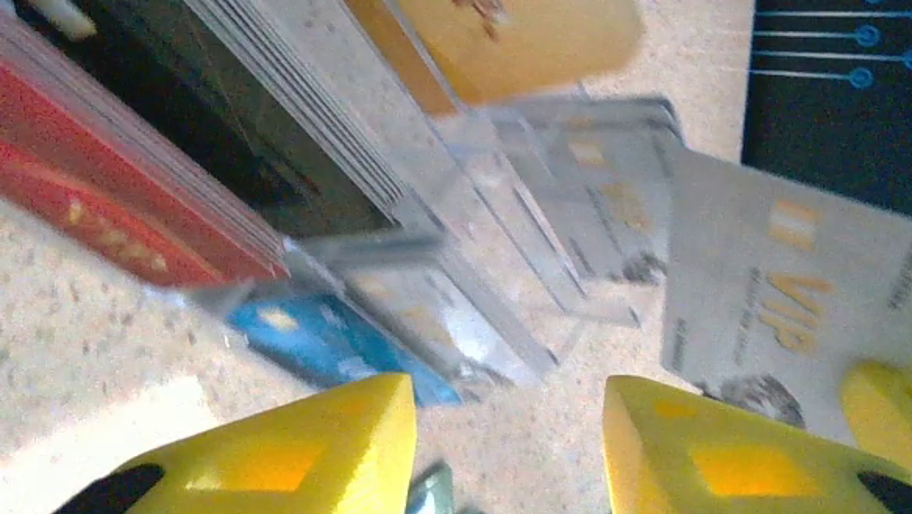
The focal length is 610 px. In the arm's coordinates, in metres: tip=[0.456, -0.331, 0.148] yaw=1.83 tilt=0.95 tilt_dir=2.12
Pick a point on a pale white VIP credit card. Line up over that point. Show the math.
Pale white VIP credit card: pixel (800, 281)
Going straight down, the gripper lands at: (208, 268)
Offset right in the image ≈ 0.070 m
Offset up in the image ≈ 0.003 m
Image right, in the arm's axes = (cos(yaw), sin(yaw)) = (cos(1.83), sin(1.83)) = (-0.256, 0.967)
Image up, in the arm's axes = (-sin(yaw), cos(yaw)) = (-0.967, -0.256)
Move = offset right × image right + offset up × image up = 0.070 × (-0.256, 0.967) + 0.003 × (-0.967, -0.256) = (-0.021, 0.067) m
New position = tip + move = (0.456, -0.331) + (-0.021, 0.067) = (0.435, -0.264) m
Length of the move = √((-0.021)² + 0.067²) = 0.070 m
Lined up before the move (within 0.02 m)? 0.070 ≥ 0.02, so no
